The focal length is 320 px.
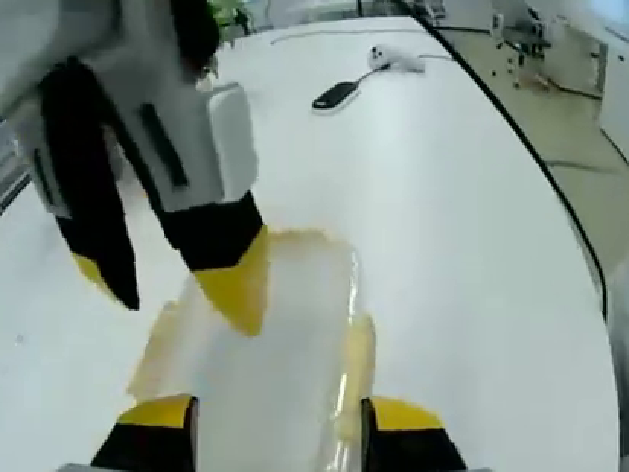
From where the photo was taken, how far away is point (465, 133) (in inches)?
15.23

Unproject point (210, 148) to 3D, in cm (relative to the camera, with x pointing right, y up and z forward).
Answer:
(-2.6, 2.3, 7.8)

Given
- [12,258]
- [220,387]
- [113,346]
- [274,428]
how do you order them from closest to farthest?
[274,428] → [220,387] → [113,346] → [12,258]

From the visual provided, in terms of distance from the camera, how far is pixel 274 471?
161 millimetres

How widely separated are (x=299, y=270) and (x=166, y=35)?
0.751ft

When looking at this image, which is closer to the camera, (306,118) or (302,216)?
(302,216)

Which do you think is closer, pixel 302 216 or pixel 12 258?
pixel 302 216

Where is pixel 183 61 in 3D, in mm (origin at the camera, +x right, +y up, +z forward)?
(-31, 44, 66)

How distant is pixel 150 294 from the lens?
28.3cm

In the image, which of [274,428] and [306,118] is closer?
[274,428]

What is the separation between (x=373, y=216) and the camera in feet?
0.999

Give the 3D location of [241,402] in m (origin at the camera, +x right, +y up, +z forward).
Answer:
(-0.049, -0.116, 0.198)

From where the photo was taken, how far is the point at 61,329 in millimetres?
267

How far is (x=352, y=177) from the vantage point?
0.354 m

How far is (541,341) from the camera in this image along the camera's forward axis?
7.30 inches

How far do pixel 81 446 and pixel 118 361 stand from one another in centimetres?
9.1

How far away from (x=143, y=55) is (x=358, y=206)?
27.1 cm

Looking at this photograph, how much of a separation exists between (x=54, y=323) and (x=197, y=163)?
1.169 feet

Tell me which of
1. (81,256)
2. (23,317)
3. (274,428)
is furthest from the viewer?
(23,317)

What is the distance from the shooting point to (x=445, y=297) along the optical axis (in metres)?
0.230

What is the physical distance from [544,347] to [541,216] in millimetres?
143

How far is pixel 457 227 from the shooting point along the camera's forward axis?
0.905 ft

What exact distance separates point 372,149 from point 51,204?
1.155 feet
